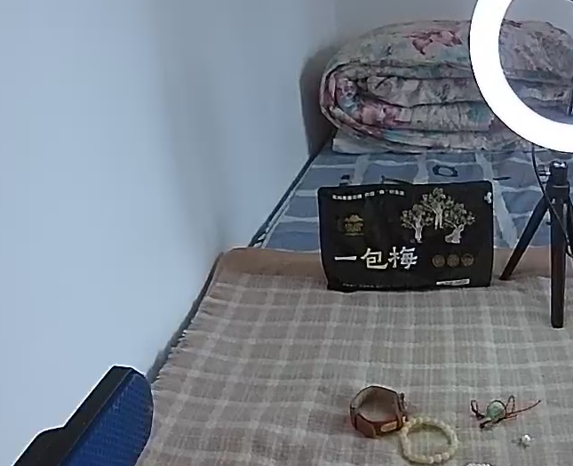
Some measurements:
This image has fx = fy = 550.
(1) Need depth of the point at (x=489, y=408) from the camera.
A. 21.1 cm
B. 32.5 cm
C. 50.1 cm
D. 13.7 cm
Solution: C
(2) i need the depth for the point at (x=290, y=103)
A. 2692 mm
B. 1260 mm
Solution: B
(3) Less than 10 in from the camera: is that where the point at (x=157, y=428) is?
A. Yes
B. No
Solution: B
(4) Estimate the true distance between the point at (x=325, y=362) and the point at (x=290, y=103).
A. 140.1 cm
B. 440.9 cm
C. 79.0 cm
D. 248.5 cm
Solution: C
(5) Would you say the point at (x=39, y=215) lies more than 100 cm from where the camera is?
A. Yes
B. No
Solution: B
